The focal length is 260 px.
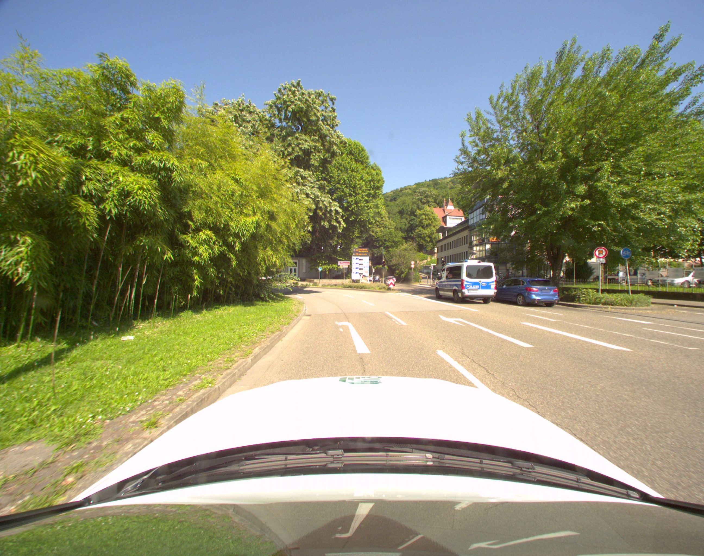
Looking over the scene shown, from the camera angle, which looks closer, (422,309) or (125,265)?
(125,265)

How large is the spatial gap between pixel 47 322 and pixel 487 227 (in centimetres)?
2068

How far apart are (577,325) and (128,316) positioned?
13.5 meters

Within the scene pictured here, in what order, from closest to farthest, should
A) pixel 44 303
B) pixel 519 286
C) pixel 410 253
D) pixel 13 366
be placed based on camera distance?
pixel 13 366, pixel 44 303, pixel 519 286, pixel 410 253

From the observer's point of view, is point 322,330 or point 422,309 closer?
point 322,330

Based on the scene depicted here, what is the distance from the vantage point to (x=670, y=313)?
36.8 feet

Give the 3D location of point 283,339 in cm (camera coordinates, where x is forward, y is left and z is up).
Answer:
(651, 182, -154)

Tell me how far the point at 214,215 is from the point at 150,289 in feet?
9.38

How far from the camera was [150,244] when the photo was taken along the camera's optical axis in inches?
250

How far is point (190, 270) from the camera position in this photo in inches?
338

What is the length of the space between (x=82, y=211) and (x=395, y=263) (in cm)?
5578

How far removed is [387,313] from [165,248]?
7.63 metres

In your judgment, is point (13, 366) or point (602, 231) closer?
point (13, 366)

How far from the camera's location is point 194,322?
7.47 metres

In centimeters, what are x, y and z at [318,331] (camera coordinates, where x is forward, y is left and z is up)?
(741, 108, -154)

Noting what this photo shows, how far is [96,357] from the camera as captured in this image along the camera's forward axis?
4.41m

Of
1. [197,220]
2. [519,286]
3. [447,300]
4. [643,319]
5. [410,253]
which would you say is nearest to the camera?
[197,220]

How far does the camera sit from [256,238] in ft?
39.9

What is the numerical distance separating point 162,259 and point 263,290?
698 centimetres

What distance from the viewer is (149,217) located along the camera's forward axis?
651 cm

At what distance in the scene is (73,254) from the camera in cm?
501

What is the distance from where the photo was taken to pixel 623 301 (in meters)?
13.1

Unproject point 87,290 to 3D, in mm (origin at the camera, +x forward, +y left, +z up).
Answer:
(5787, 5930, -306)
